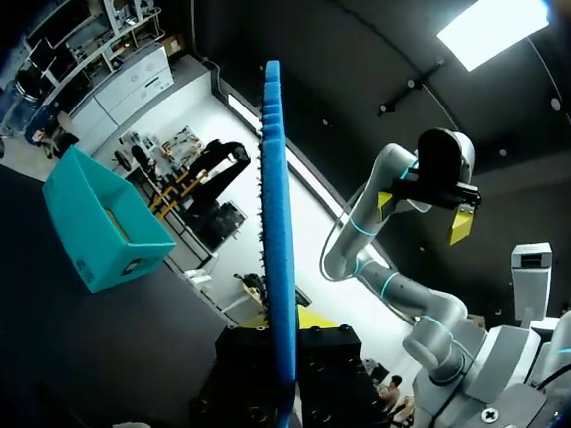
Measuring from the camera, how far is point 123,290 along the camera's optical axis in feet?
1.19

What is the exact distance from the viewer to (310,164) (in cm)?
308.2

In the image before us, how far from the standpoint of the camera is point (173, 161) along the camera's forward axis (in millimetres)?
2992

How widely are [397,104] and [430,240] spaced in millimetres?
2303

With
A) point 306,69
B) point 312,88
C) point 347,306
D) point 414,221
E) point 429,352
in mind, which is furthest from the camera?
point 347,306

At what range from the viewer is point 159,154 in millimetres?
2937

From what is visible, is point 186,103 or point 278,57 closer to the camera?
point 278,57

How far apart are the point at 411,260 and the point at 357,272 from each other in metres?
3.45

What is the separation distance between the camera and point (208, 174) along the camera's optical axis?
2.92 meters

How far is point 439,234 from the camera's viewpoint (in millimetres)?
2670

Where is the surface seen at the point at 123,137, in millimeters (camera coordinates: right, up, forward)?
(-2454, 1196, 2332)

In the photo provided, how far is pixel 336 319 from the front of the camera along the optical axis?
3.23 m

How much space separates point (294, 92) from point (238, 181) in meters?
1.74

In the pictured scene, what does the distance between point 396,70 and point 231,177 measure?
218.8 centimetres

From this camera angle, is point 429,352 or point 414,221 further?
point 414,221

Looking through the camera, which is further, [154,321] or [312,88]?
[312,88]

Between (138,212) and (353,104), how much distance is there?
270.4cm

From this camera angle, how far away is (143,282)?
488 millimetres

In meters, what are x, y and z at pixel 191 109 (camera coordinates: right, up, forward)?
(-1.700, 1.914, 3.230)

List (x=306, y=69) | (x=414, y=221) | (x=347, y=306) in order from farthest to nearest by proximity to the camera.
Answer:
(x=347, y=306) → (x=414, y=221) → (x=306, y=69)

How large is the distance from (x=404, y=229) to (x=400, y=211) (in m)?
0.73

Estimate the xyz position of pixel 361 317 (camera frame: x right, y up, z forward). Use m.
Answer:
(1.382, -1.867, 3.332)

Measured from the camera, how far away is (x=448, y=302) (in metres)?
0.36
